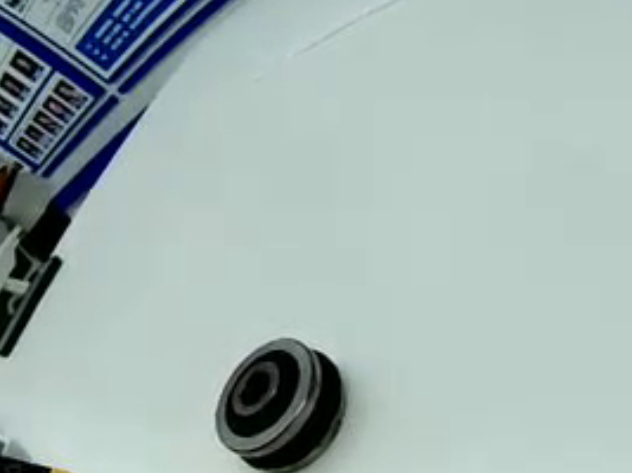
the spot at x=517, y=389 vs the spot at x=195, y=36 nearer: spot at x=517, y=389
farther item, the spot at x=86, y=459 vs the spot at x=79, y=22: spot at x=79, y=22
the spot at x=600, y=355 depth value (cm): 11.1
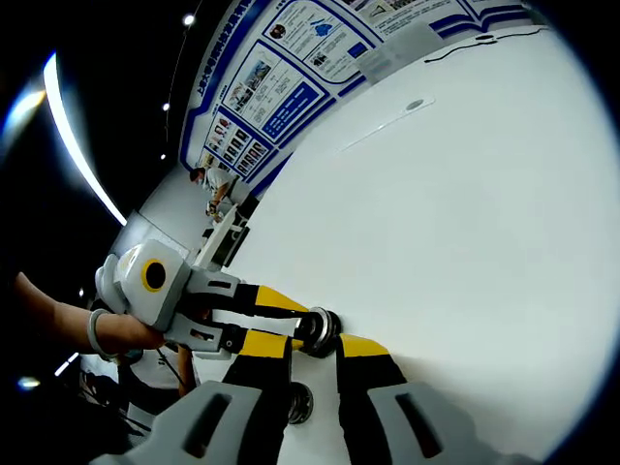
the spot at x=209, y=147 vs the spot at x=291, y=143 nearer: spot at x=291, y=143
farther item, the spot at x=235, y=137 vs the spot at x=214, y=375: spot at x=235, y=137
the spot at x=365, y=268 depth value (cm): 18.0
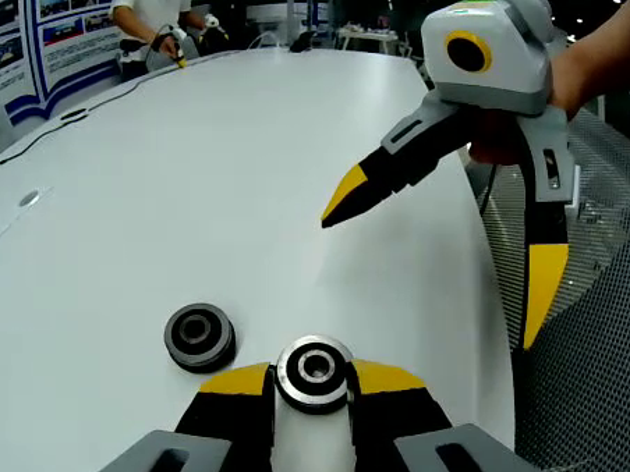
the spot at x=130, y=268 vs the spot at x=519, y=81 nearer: spot at x=519, y=81
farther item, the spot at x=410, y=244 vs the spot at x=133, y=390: spot at x=410, y=244
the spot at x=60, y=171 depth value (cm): 34.7
